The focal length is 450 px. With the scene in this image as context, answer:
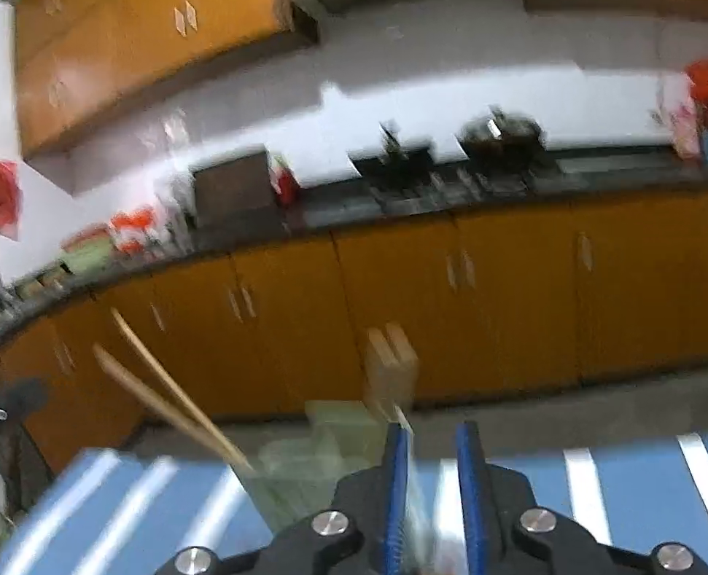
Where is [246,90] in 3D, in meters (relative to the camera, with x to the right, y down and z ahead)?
(-0.526, -0.919, 1.916)

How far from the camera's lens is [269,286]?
1.545 metres

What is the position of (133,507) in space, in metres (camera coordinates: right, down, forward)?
(-0.302, 0.272, 0.483)

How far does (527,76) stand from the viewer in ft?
5.392

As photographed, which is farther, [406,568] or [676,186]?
[676,186]

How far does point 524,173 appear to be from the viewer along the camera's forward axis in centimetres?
152.0

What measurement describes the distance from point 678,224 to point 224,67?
1.890 m

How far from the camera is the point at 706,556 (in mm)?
235

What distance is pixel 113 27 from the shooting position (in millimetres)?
1550

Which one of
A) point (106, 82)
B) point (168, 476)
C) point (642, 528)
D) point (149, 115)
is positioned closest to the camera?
point (642, 528)

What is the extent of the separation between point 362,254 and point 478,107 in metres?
0.863

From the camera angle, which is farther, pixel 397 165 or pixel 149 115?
pixel 149 115

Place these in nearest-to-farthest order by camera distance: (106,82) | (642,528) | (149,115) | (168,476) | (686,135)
(642,528) → (168,476) → (686,135) → (106,82) → (149,115)

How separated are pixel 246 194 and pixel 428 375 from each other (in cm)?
116.1

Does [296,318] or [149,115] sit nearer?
[296,318]

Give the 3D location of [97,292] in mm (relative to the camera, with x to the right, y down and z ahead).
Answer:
(-1128, -3, 1727)

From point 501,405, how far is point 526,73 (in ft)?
4.493

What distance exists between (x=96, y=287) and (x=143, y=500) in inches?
59.50

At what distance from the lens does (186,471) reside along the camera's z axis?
1.773 feet

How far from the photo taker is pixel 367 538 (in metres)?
0.074

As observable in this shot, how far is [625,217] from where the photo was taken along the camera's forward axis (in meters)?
1.221

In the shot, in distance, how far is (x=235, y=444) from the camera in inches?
66.26

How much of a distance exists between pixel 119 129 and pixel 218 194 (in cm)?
79.0
